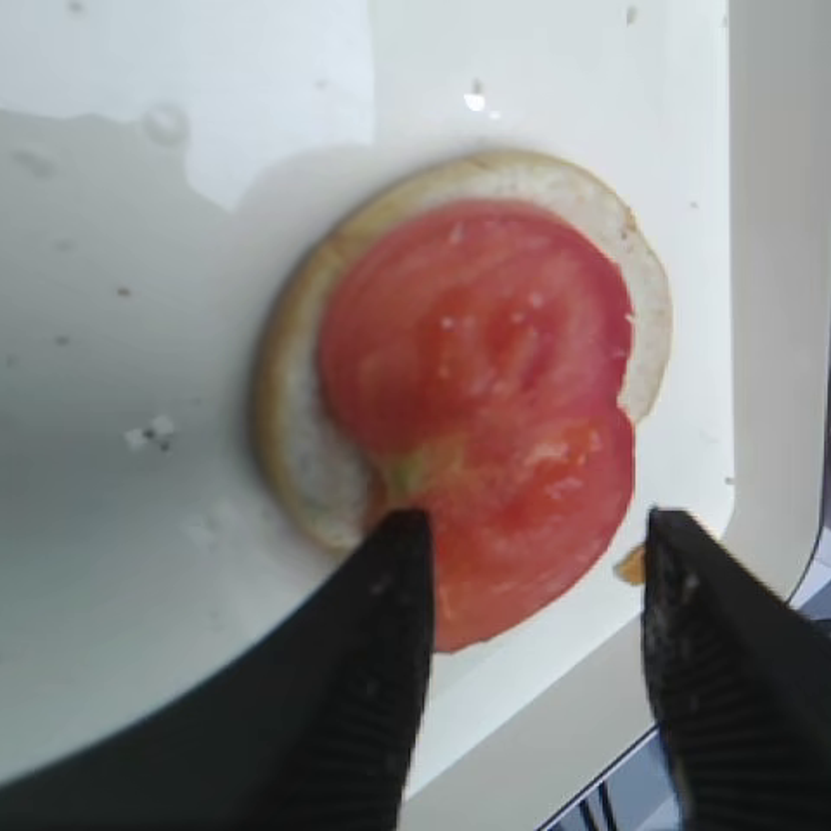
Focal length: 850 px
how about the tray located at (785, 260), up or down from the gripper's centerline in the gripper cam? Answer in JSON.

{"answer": "up"}

